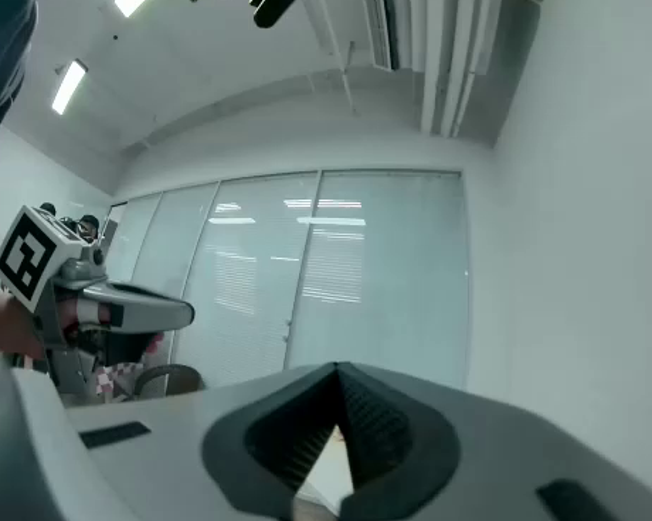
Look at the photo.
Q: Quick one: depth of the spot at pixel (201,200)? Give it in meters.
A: Approximately 1.95 m
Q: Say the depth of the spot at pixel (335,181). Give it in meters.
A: Approximately 1.57 m
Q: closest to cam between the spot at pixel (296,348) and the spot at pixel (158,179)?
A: The spot at pixel (296,348)
